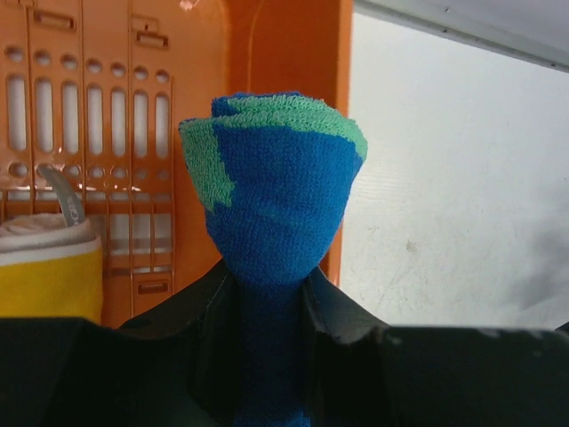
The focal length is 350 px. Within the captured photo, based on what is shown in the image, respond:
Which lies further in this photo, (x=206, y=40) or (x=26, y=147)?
(x=206, y=40)

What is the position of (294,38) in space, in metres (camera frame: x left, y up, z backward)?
(-0.007, 0.104, -0.202)

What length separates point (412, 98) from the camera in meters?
0.412

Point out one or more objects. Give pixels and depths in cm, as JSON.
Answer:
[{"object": "yellow cup", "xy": [44, 277], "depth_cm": 18.7}]

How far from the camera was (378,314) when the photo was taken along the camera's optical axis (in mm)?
423

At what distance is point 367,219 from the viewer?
401 millimetres

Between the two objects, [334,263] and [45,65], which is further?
[45,65]

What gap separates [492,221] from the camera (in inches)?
19.74

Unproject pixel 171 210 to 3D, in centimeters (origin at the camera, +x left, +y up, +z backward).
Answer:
(9.1, 0.6, -28.4)

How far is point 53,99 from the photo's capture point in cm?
24.1

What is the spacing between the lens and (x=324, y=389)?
0.060 m

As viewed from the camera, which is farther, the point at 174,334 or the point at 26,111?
the point at 26,111

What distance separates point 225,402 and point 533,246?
617 mm

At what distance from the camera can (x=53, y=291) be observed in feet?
0.626

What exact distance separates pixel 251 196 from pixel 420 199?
1.245 ft

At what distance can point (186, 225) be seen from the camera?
290 mm

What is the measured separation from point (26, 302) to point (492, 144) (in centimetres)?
54.4

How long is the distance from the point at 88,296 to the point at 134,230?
0.246 ft
